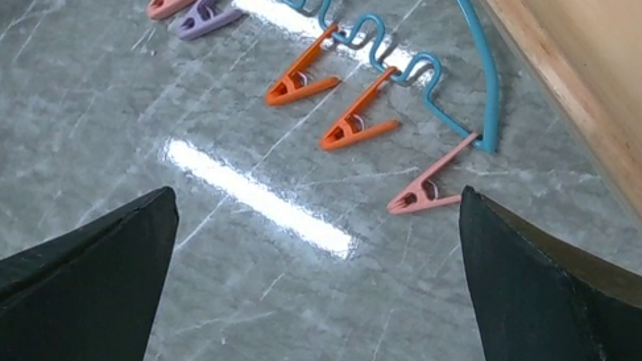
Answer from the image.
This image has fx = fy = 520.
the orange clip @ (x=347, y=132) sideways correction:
right by 14 millimeters
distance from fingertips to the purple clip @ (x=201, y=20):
304 millimeters
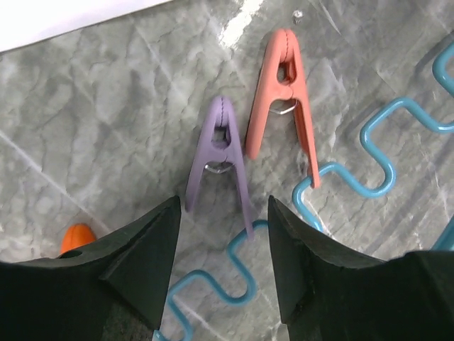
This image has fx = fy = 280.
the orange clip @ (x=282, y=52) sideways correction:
right by 26 millimeters
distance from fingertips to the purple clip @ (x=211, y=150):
35 millimeters
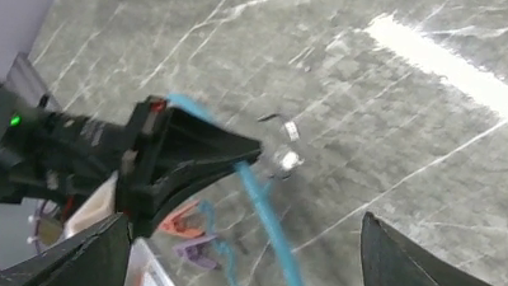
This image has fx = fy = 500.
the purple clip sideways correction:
left by 66 millimeters
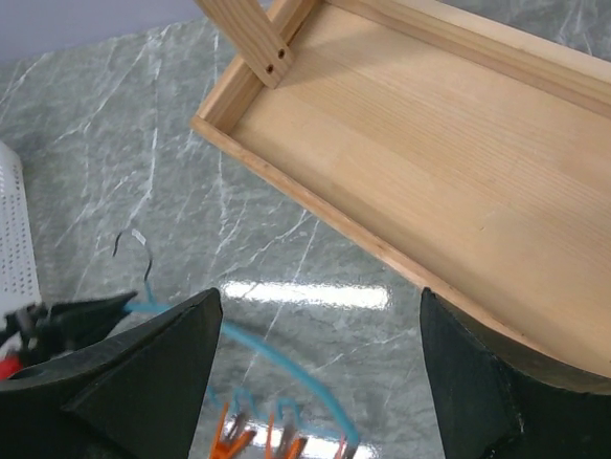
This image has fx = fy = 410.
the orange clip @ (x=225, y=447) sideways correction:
left by 107 millimeters
